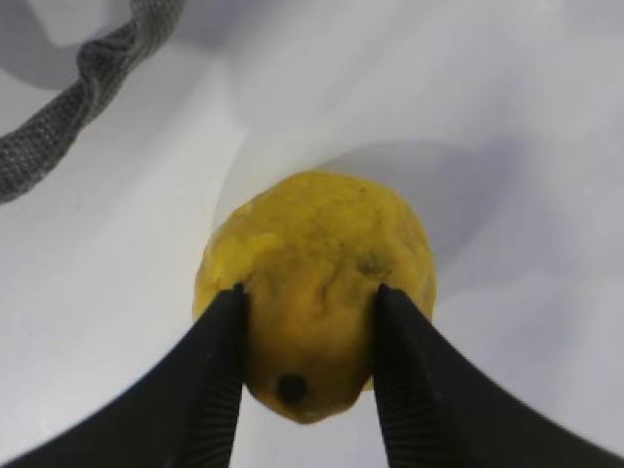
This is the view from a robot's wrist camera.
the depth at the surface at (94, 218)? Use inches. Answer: 6.5 inches
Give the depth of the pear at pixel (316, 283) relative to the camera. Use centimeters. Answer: 11.5 centimeters
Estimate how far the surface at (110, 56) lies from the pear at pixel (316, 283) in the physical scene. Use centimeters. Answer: 9.3 centimeters
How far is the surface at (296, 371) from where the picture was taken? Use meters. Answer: 0.108 meters
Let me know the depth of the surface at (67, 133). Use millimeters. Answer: 138 millimeters
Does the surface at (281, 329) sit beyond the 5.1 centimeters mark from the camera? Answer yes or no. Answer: Yes
